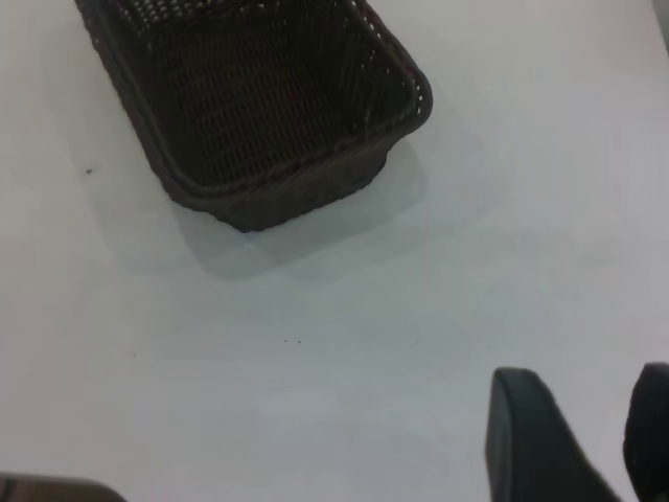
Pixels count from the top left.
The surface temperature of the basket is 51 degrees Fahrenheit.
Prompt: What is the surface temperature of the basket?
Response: The surface temperature of the basket is 51 degrees Fahrenheit.

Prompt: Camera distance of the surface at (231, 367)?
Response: 45.0 centimetres

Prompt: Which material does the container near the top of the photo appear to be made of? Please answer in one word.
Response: Wicker

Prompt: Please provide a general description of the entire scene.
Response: A dark woven container with an open top rests on a pale, smooth surface near the top of the view, and it appears to be empty. Two dark gripper fingers are visible at the lower right, and part of another dark object appears at the lower left. A few small specks are scattered on the surface.

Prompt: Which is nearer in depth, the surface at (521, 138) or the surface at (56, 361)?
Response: the surface at (56, 361)

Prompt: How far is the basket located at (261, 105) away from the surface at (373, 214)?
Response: 13.6 centimetres

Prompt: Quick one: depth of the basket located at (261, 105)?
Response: 54.3 centimetres

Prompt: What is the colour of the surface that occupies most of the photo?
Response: The surface is a pale whitish grey.

